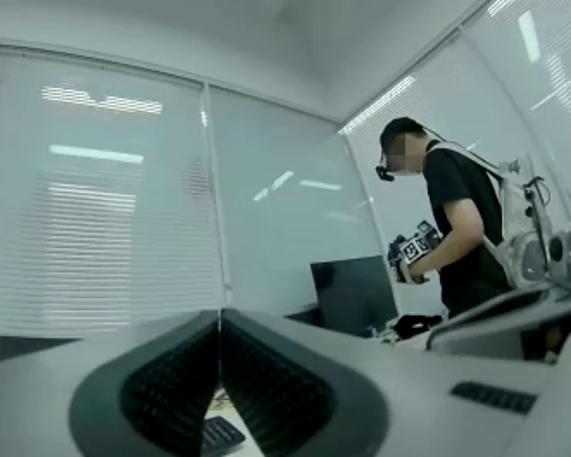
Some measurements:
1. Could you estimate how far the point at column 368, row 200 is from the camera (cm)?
roughly 192.6 centimetres
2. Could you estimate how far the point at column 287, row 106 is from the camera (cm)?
roughly 171.9 centimetres
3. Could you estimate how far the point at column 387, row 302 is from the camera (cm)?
roughly 140.5 centimetres
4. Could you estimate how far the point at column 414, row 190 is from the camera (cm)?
roughly 169.7 centimetres
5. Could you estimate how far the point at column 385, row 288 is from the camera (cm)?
roughly 143.3 centimetres
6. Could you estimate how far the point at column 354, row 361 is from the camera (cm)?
roughly 8.0 centimetres
